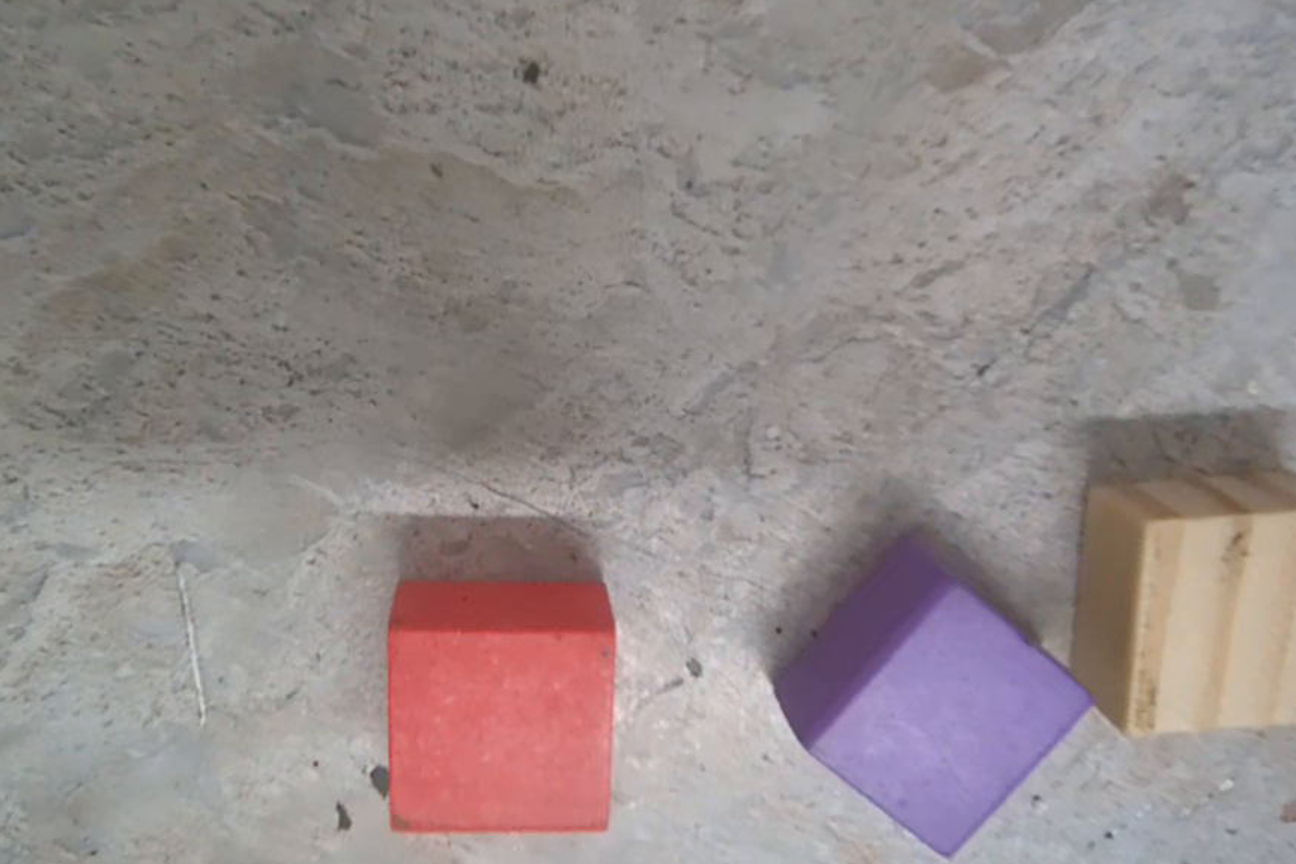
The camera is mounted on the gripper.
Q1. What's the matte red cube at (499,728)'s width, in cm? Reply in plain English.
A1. The breadth of the matte red cube at (499,728) is about 3.0 centimeters.

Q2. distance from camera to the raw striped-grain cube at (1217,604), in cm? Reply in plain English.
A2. Relative to the camera, the raw striped-grain cube at (1217,604) sits at a depth of 13.5 centimeters.

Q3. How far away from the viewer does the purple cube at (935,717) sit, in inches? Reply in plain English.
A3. From the viewpoint of this photo, the purple cube at (935,717) is 5.4 inches away.

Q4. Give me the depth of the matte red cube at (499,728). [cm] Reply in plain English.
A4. The depth of the matte red cube at (499,728) is 13.6 centimeters.

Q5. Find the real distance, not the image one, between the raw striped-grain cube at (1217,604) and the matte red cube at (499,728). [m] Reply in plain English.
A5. The Euclidean distance from the raw striped-grain cube at (1217,604) to the matte red cube at (499,728) measures 0.098 meters.

